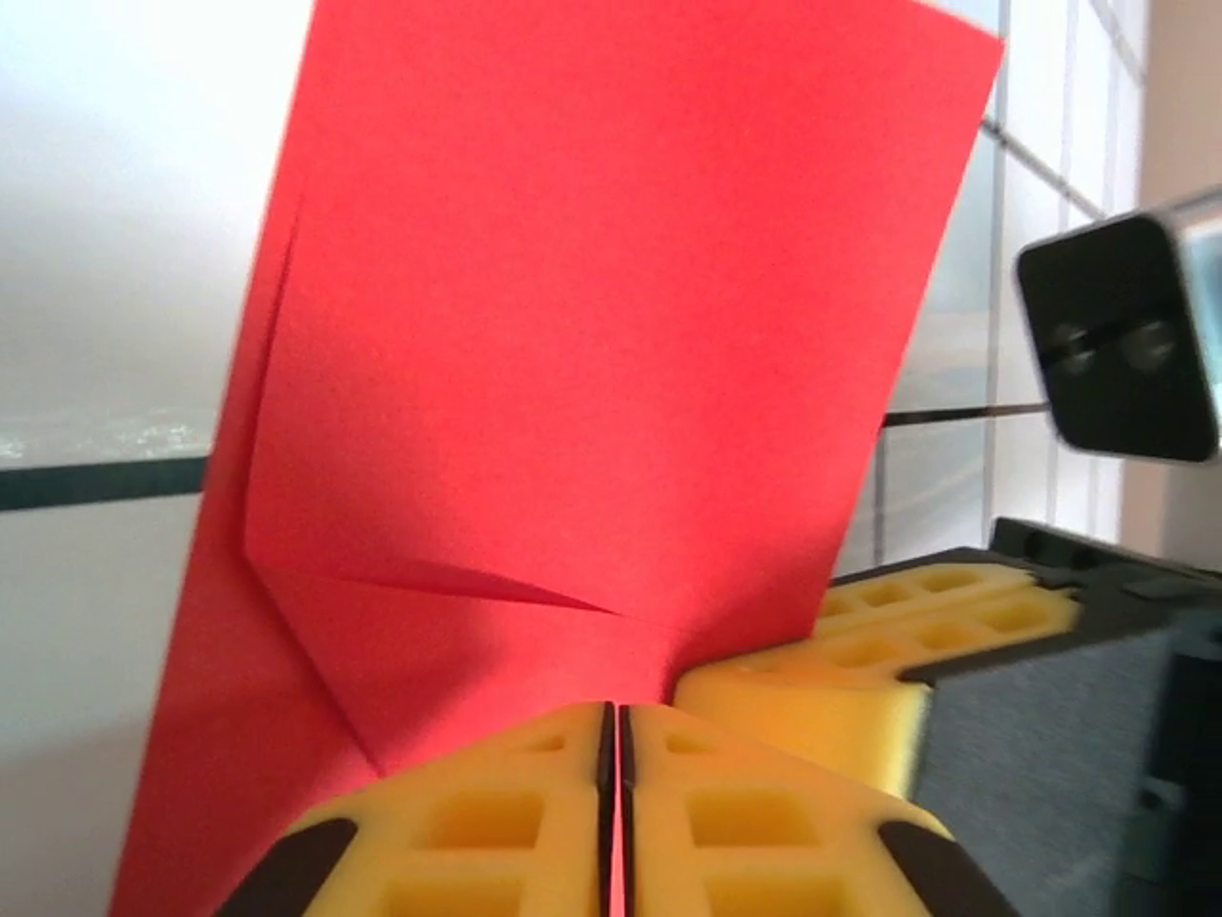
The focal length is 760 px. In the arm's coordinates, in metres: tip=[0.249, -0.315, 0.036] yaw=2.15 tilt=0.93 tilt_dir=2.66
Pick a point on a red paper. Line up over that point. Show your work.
Red paper: at (596, 256)
Going straight down, the gripper lands at: (507, 698)
Gap right in the image: about 0.008 m
Gap up in the image: about 0.062 m
Image right, in the arm's axes = (cos(yaw), sin(yaw)) = (cos(2.15), sin(2.15)) = (-0.547, 0.837)
Image up, in the arm's axes = (-sin(yaw), cos(yaw)) = (-0.837, -0.547)
Move = gap right * image right + gap up * image up = 0.008 * (-0.547, 0.837) + 0.062 * (-0.837, -0.547) = (-0.056, -0.027) m
Target = tip + move = (0.249, -0.315) + (-0.056, -0.027) = (0.193, -0.342) m
Distance to move = sqrt((-0.056)^2 + (-0.027)^2) = 0.062 m
Lined up to begin with (within 0.02 m)? 0.062 >= 0.02, so no
